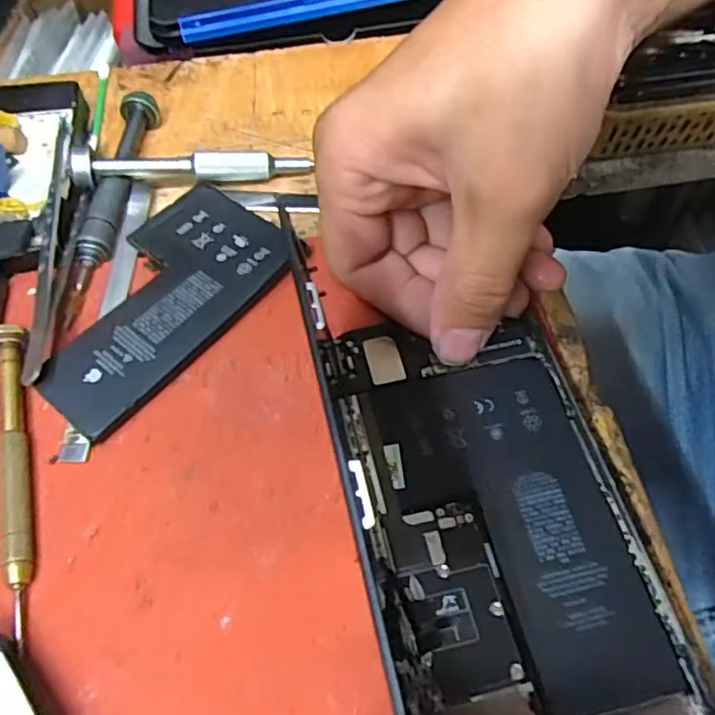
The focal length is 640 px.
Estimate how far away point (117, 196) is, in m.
0.26
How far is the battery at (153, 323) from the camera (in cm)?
24.2
